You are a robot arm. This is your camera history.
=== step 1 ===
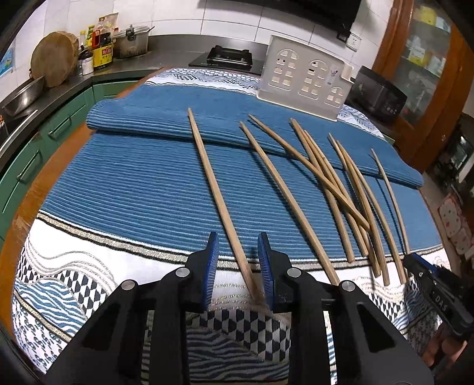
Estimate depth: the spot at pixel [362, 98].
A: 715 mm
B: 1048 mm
A
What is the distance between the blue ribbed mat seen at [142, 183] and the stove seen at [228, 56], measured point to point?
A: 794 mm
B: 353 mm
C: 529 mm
A
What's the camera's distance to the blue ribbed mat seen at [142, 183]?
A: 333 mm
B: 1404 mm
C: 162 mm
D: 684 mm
C
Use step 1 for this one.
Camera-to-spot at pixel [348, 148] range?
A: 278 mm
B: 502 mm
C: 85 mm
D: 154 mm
A
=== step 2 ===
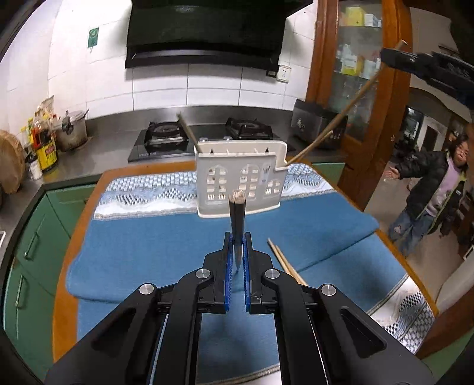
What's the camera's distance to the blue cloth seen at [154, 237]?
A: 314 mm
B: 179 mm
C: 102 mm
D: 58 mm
A
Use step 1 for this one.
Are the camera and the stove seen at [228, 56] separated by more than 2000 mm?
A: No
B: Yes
A
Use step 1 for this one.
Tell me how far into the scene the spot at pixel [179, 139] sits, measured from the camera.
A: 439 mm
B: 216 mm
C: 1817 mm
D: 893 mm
B
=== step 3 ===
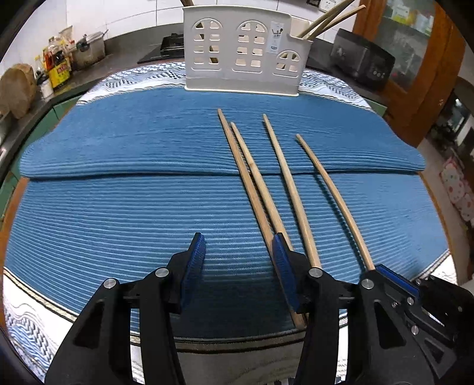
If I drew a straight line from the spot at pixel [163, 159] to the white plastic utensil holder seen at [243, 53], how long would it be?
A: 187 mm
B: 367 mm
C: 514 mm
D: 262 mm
A
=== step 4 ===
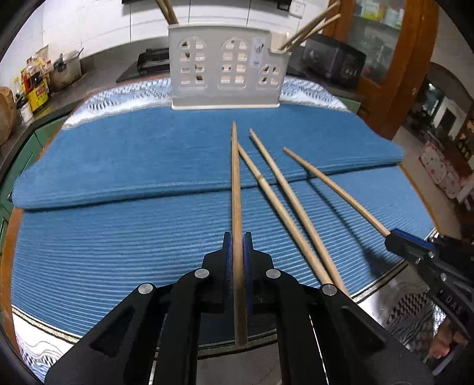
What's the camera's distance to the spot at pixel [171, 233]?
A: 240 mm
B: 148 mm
B
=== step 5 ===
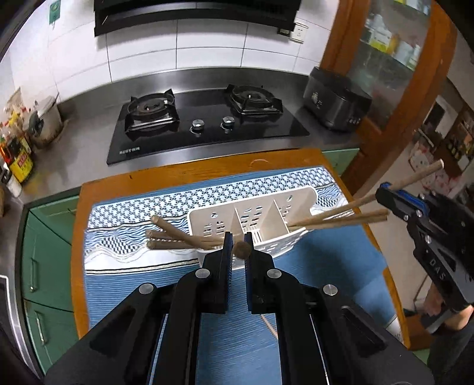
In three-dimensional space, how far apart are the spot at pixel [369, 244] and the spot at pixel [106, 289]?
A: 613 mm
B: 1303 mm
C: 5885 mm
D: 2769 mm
A
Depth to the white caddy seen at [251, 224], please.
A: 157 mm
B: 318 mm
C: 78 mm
B
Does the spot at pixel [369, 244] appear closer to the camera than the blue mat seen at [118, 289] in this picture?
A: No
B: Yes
A
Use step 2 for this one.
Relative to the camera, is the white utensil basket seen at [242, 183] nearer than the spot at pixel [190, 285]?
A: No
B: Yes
A
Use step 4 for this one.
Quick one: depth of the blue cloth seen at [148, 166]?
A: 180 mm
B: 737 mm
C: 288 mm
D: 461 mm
A
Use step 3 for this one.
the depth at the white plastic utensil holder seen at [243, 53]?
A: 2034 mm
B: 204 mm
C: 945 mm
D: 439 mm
B
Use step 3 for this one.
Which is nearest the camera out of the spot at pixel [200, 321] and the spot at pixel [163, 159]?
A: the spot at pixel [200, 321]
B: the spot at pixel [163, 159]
A
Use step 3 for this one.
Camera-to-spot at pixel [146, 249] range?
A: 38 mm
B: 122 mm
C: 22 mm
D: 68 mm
B
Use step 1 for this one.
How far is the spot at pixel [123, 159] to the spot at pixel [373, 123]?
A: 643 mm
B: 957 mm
B
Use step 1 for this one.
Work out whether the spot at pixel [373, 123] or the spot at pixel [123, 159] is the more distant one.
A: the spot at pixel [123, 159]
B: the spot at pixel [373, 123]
B
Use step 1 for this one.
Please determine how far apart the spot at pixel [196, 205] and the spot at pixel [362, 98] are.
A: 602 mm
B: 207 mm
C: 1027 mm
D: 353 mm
C
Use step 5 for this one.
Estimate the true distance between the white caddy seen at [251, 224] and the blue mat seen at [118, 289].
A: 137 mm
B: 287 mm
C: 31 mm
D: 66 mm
B
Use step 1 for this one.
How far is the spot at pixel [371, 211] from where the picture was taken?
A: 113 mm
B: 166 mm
B
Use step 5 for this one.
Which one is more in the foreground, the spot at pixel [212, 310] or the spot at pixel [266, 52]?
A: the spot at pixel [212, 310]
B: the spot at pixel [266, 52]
A
